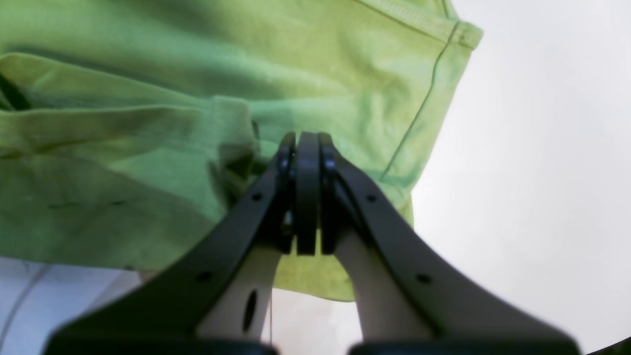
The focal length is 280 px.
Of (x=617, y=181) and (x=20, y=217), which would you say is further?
(x=617, y=181)

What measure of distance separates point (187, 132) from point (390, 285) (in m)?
0.120

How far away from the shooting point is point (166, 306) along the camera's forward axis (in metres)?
0.050

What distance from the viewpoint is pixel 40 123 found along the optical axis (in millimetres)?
122

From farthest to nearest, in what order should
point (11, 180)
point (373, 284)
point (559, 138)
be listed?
point (559, 138), point (11, 180), point (373, 284)

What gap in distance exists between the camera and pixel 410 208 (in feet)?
0.571

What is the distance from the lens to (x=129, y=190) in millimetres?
137

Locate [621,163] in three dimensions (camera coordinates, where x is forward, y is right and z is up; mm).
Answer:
(189, 210, 10)

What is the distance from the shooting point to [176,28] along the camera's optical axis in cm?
12.8

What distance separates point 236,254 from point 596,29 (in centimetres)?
23.5

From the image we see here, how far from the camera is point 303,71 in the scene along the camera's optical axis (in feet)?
0.459

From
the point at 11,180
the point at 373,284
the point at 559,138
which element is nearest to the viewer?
the point at 373,284

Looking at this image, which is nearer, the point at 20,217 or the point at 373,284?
the point at 373,284

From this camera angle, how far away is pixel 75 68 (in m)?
0.124

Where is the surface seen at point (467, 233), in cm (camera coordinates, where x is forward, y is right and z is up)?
(18.7, 10.2, -3.7)

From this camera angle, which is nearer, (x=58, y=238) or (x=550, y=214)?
(x=58, y=238)

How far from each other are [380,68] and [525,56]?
0.088 meters

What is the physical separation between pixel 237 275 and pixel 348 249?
39 mm

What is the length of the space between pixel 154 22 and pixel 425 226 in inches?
7.32

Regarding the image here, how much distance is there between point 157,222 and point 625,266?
0.333 m

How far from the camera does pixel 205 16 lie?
12.9cm

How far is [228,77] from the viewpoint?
0.135m

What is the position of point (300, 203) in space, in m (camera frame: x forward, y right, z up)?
(0.089, -0.005, -0.008)
